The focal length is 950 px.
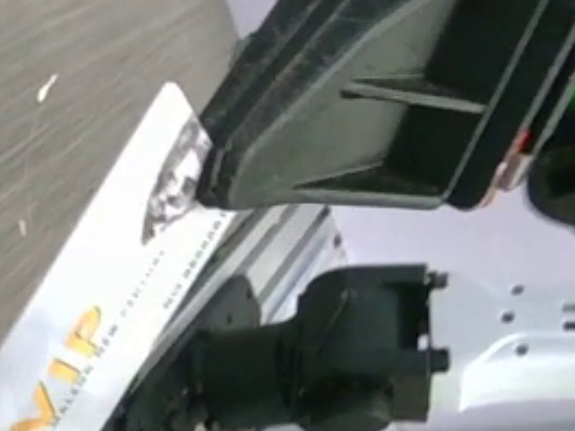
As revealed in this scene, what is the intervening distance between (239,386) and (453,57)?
1.186 feet

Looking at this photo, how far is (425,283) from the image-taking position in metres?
0.534

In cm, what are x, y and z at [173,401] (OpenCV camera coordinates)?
(-6.6, 10.8, 54.9)

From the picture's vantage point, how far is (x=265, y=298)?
0.711m

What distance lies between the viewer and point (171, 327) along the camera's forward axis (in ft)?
1.864

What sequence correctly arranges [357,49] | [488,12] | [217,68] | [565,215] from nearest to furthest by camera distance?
[357,49] < [488,12] < [565,215] < [217,68]

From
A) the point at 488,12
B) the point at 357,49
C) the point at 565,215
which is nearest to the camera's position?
the point at 357,49

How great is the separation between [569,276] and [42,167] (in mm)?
493

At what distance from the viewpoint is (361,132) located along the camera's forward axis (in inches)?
8.36

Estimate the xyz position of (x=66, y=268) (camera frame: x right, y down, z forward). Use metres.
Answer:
(-0.037, 0.008, 0.155)

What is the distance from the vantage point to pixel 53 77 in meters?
0.526

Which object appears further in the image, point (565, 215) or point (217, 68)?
point (217, 68)

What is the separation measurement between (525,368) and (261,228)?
0.888ft

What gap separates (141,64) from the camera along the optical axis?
2.044 ft

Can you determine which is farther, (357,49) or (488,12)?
(488,12)

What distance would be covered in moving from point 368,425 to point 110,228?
376 millimetres

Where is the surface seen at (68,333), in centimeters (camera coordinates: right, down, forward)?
(-3.8, 2.0, 16.0)

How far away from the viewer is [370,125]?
21.6cm

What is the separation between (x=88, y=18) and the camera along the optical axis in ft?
1.882

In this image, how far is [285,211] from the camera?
30.72 inches

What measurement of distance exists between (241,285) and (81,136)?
0.178 metres

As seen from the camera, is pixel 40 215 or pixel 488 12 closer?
pixel 488 12

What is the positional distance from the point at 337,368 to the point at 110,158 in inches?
7.12
